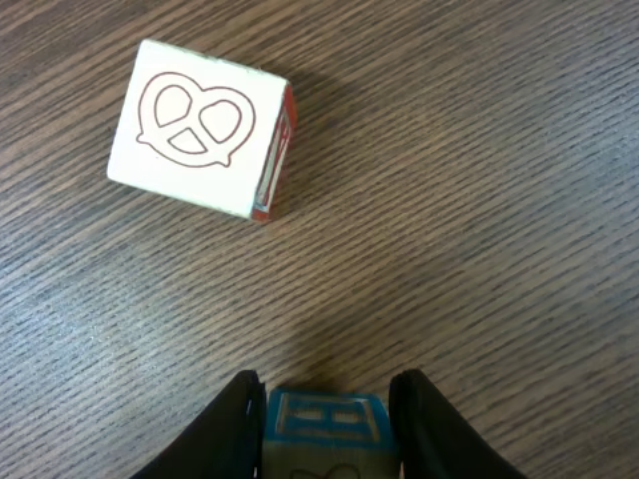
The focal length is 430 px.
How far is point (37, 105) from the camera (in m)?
0.116
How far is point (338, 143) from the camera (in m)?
0.118
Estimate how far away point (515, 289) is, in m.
0.120
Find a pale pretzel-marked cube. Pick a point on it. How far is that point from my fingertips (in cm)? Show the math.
Where the fingertips would meet: pixel (328, 393), depth ~ 9.5 cm
Pale pretzel-marked cube: pixel (208, 111), depth ~ 8.6 cm
Ahead = object depth - fingertip depth = 8.6 - 9.5 = -0.9 cm
Right of the fingertips ~ -2.4 cm
Down from the fingertips ~ -6.0 cm
Total distance = sqrt(ahead**2 + right**2 + down**2) = sqrt((-0.9)**2 + (-2.4)**2 + (-6.0)**2) = 6.5 cm
